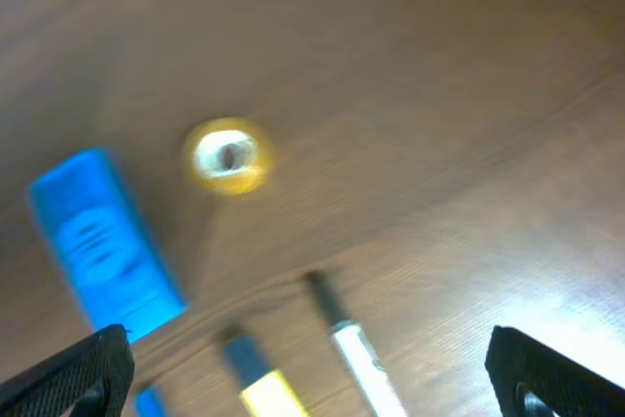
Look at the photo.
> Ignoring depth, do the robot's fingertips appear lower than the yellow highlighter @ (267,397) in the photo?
No.
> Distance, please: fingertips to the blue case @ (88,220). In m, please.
0.241 m.
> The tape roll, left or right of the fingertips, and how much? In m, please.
Left by 0.067 m.
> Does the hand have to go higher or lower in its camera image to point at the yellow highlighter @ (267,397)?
Down.
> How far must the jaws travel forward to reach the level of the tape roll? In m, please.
0.212 m.
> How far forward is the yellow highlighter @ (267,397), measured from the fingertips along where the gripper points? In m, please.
0.108 m.
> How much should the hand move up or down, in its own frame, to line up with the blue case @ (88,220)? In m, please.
Down by 0.050 m.
